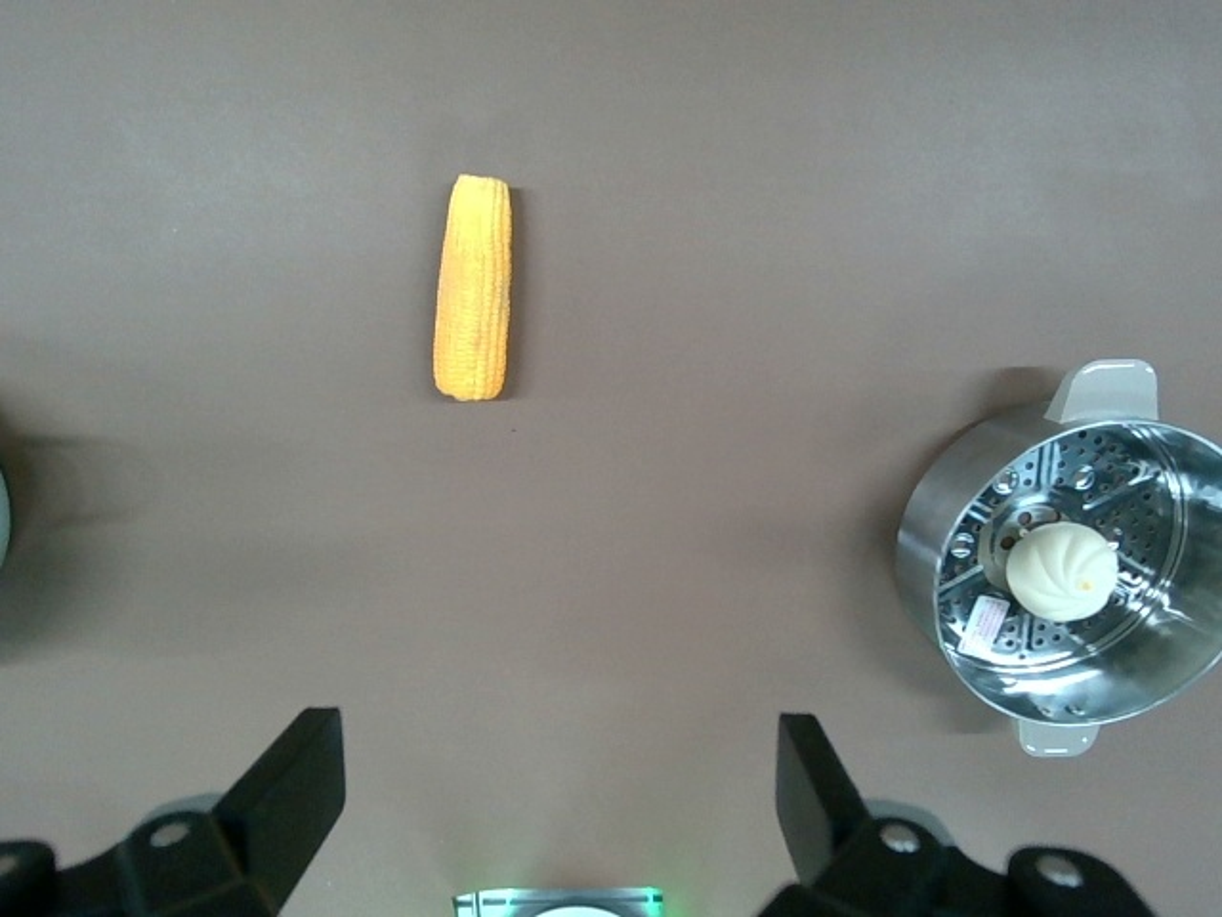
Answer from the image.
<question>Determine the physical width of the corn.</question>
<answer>0.048 metres</answer>
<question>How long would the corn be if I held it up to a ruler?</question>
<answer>0.153 metres</answer>
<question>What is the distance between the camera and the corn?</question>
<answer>0.508 metres</answer>
